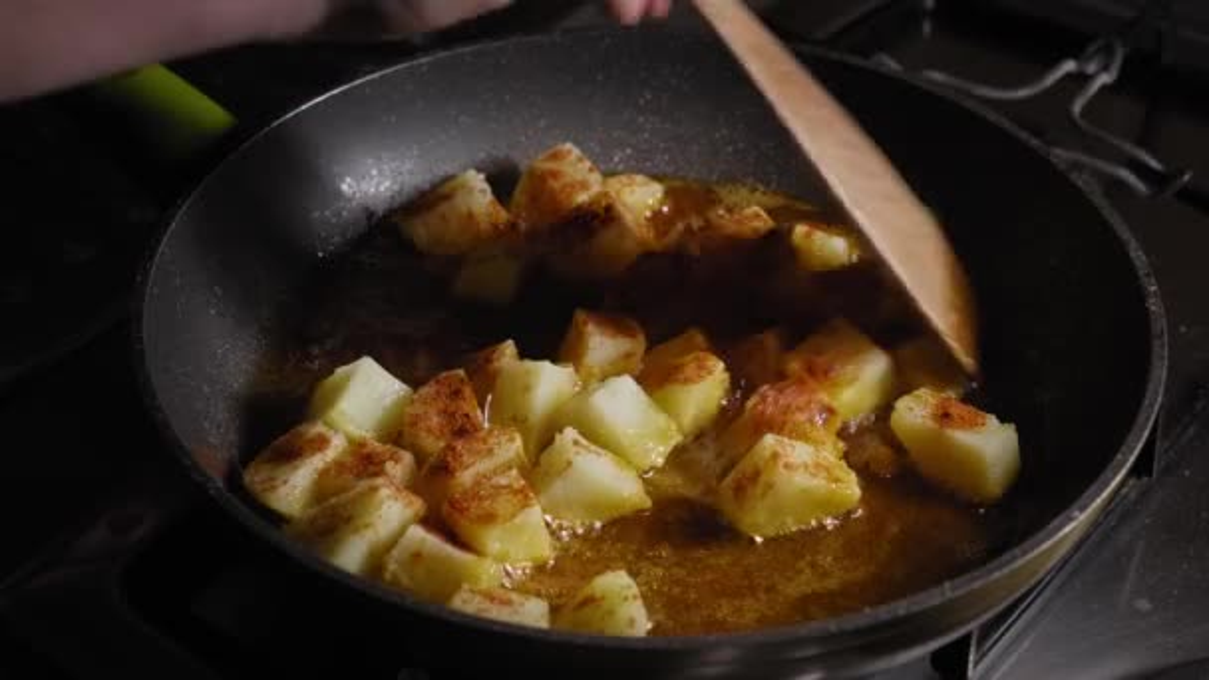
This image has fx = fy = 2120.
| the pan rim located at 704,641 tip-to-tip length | 249 mm |
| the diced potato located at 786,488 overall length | 39 mm |
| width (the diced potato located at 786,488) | 27 mm |
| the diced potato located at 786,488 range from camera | 591 mm |
